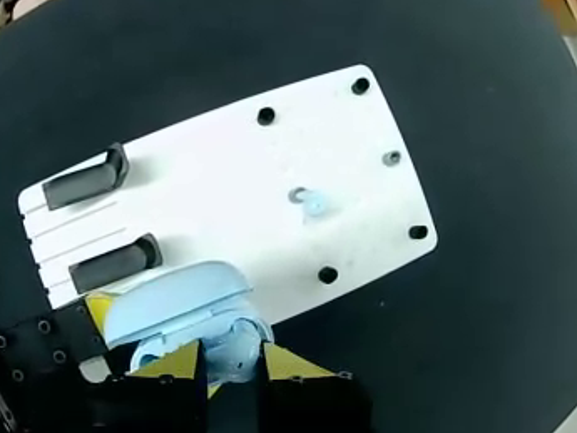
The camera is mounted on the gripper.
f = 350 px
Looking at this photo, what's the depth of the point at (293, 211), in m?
0.249 meters
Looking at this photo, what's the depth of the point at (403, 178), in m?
0.267 meters
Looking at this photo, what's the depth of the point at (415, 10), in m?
0.290 meters
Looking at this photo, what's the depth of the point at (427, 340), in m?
0.278 meters
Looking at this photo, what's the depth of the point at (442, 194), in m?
0.282 meters
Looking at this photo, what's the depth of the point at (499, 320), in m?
0.296 meters
